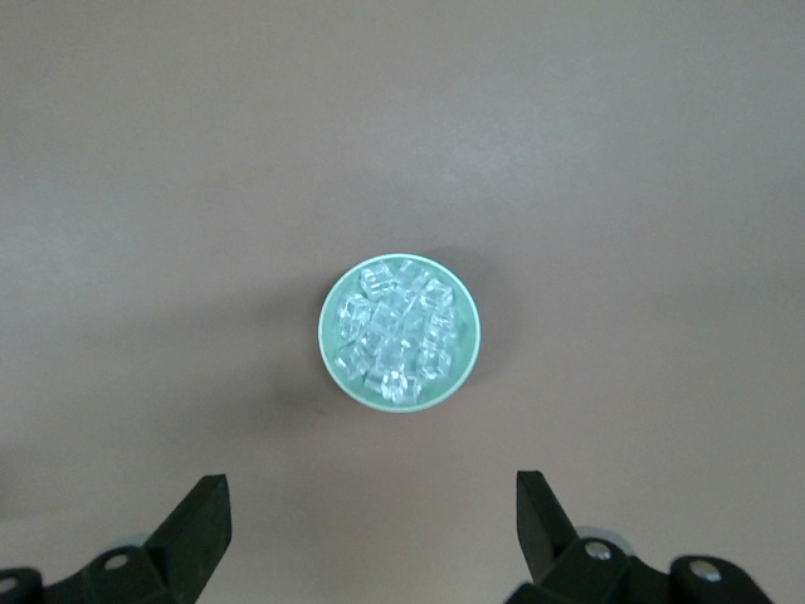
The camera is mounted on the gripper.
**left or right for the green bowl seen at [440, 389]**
right

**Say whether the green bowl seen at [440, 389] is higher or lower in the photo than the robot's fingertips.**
higher

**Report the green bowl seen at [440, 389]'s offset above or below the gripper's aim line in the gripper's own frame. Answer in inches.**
down: 1.6 in

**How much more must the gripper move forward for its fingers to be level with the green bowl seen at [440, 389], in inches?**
9.6 in

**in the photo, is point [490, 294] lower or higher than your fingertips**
higher

